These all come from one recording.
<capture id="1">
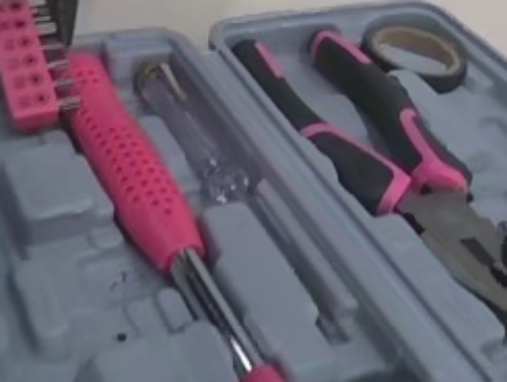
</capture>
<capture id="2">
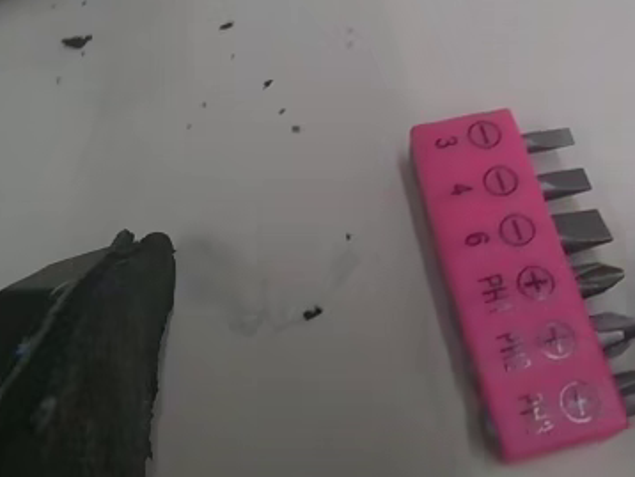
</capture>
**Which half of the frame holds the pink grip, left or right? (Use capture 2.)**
Right

